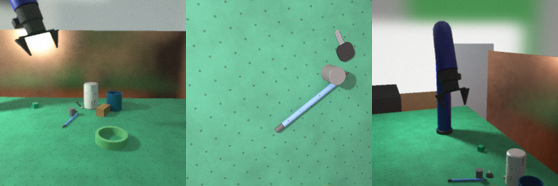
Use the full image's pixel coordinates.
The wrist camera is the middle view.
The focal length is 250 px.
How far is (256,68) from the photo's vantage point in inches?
13.44

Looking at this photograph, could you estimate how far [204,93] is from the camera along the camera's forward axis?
33.4 centimetres

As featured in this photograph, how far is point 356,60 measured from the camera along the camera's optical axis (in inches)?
14.63

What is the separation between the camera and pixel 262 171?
0.379m

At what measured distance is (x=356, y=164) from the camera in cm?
41.7

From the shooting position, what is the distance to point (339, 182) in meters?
0.417

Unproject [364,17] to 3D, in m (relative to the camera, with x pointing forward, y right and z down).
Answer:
(0.358, 0.127, -0.113)

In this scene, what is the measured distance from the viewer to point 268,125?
1.195 ft

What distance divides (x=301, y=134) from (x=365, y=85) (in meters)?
0.128

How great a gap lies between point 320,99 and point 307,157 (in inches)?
3.80

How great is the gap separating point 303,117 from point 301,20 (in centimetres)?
14.2

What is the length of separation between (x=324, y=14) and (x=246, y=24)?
0.361 ft

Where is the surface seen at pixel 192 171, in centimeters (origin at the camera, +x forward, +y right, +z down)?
(35.5, -11.9, 10.9)

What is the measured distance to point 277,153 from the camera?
37.8cm
